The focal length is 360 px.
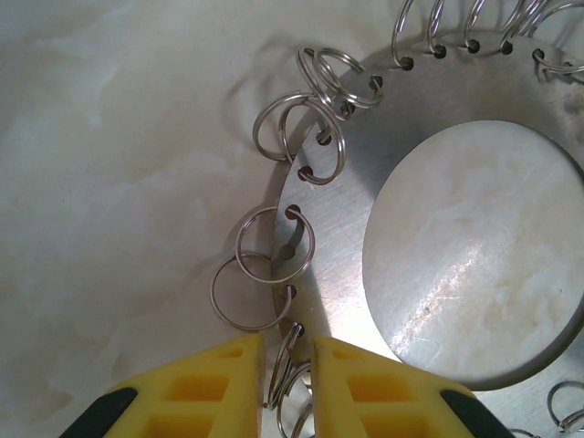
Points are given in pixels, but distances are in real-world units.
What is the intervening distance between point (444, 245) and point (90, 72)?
11.5cm

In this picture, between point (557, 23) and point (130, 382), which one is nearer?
point (130, 382)

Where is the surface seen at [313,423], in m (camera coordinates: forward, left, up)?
(0.110, -0.009, -0.062)

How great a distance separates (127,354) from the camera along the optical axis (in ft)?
0.334

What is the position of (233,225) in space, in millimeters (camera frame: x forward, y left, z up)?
(104, 15, -1)

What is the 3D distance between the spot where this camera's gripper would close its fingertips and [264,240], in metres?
0.032

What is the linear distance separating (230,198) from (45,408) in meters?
0.078

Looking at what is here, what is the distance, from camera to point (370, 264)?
4.35 inches

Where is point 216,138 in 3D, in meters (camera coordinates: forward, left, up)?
(0.102, 0.020, 0.024)

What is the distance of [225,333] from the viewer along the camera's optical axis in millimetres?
105

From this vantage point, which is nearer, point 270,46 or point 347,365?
point 347,365

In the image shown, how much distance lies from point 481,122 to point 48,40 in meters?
0.128

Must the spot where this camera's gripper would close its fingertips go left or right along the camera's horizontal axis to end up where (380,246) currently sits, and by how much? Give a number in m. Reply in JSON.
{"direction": "right", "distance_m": 0.028}

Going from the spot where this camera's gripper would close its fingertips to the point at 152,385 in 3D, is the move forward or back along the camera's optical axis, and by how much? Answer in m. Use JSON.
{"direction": "back", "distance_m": 0.027}

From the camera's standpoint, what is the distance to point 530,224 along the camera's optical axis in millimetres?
118

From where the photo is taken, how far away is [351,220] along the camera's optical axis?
108mm

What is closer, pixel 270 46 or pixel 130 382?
pixel 130 382

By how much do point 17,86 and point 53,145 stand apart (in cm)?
1.7

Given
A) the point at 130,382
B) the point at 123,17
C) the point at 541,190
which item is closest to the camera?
the point at 130,382

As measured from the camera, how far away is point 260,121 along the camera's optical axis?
0.103 metres

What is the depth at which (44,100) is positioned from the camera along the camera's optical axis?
9.5 centimetres

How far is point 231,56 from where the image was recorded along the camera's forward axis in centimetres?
10.1

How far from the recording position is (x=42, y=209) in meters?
0.096

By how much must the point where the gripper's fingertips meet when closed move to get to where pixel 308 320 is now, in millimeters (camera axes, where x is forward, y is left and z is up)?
(13, -6, 5)

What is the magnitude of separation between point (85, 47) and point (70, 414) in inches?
4.01

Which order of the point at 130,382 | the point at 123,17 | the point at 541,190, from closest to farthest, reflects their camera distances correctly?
the point at 130,382, the point at 123,17, the point at 541,190

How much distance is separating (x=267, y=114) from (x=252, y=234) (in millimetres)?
35
